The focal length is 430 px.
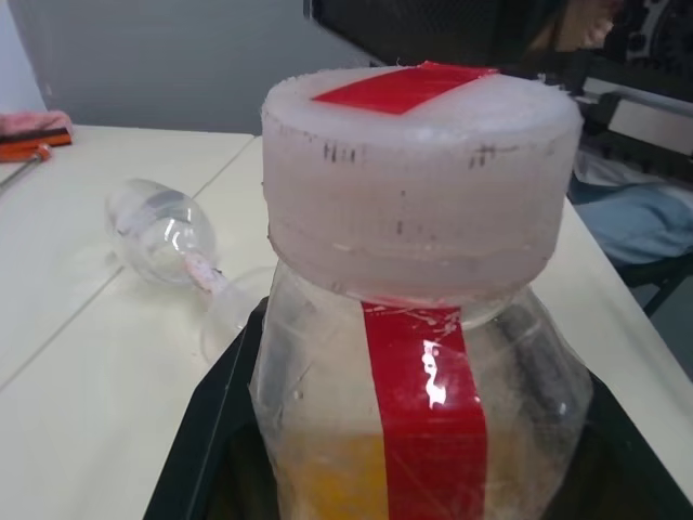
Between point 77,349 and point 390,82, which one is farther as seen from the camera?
point 77,349

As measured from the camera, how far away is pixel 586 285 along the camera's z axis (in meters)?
0.350

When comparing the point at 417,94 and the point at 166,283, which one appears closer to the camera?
the point at 417,94

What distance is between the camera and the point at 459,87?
0.064 metres

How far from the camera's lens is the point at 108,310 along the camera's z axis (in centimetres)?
30.9

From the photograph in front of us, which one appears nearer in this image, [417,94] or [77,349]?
[417,94]

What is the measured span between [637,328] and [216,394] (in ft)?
1.065

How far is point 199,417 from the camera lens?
0.203 ft

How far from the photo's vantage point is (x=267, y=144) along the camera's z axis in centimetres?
6.1

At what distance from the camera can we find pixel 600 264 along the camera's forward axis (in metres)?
0.395

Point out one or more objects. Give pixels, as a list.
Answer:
- wine glass [162, 230]

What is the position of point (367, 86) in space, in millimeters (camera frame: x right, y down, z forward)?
(3, -27, 65)

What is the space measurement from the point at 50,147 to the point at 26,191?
0.158m

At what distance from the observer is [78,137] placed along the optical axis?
0.648 meters

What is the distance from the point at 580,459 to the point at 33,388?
294 millimetres

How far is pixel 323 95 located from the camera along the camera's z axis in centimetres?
6.2

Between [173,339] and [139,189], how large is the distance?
11.6 centimetres

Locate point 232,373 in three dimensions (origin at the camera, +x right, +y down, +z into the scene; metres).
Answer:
(-0.018, 0.018, 0.067)
